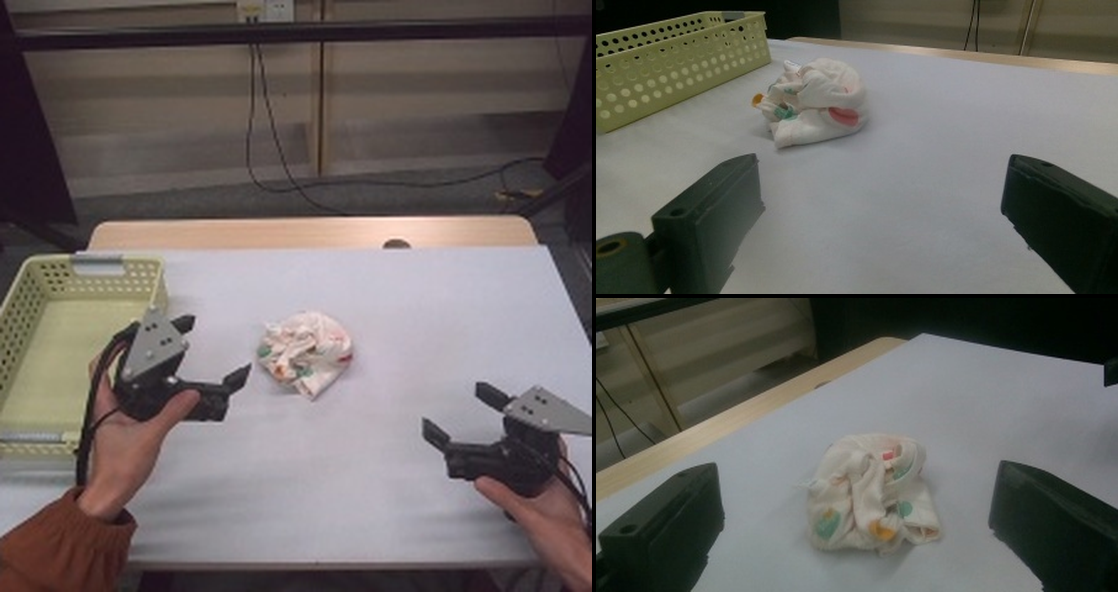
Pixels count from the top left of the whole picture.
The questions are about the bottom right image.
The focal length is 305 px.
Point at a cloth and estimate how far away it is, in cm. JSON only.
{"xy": [872, 494], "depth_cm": 24.2}
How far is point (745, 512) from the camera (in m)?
0.299
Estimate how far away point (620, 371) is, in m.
1.202
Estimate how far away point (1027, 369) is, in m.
0.454
